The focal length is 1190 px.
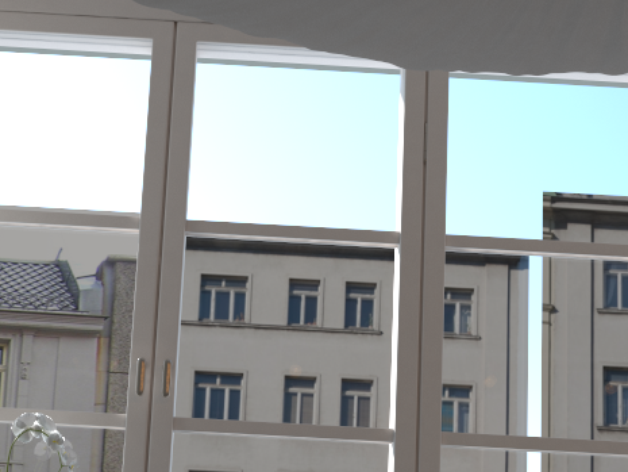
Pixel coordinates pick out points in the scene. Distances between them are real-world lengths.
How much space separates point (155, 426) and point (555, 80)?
3458 cm

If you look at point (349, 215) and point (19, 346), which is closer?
point (349, 215)

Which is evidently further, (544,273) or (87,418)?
(544,273)

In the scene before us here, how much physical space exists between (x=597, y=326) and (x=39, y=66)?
3128 cm

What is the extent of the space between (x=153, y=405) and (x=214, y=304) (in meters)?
58.0

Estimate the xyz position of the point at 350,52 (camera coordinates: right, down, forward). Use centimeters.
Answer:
(4, -21, 141)

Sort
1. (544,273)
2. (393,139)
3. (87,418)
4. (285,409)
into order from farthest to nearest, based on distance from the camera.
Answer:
(285,409), (544,273), (393,139), (87,418)

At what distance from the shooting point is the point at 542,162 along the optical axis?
28001mm

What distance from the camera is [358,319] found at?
194 feet

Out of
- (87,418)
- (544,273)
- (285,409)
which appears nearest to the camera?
(87,418)

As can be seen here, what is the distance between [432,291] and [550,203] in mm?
53430

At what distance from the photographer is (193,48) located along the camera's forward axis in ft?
10.9

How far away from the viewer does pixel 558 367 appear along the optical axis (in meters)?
53.8

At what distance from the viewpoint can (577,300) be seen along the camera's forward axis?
54202 millimetres

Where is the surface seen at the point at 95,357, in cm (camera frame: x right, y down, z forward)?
(-1108, 609, 5980)

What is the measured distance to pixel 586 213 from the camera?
180 feet

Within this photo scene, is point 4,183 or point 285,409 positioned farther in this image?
point 285,409

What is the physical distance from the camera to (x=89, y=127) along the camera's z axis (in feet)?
99.9

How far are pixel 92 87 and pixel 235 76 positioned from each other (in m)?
3.64

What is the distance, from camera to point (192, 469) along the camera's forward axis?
58770 millimetres

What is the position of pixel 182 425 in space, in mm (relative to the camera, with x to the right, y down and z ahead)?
(-335, 481, 3014)

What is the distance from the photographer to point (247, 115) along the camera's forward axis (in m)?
30.0

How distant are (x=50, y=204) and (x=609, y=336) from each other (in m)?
30.7
